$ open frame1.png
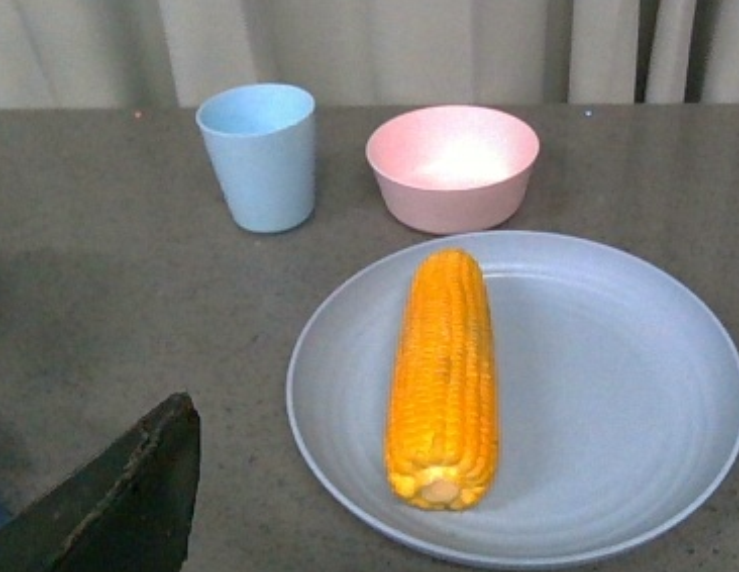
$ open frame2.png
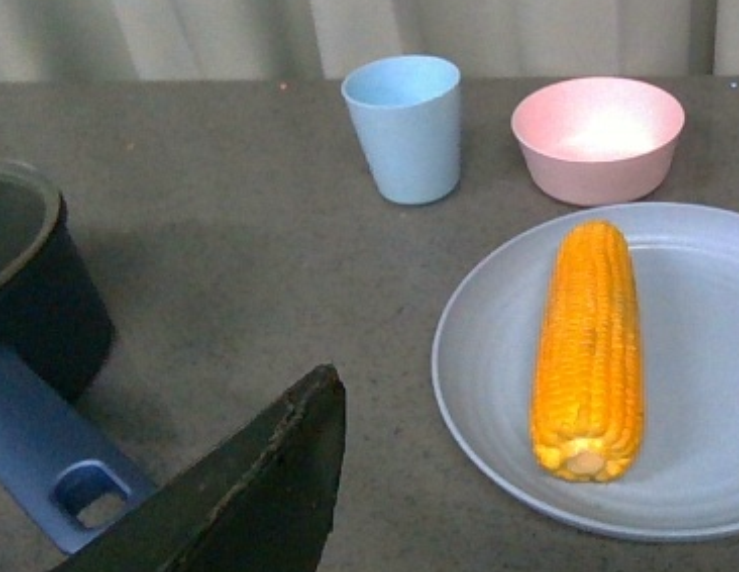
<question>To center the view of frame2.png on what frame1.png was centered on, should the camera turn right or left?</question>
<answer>Right</answer>
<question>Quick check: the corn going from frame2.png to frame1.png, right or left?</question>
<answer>Left</answer>
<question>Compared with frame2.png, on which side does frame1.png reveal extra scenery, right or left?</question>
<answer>Right</answer>
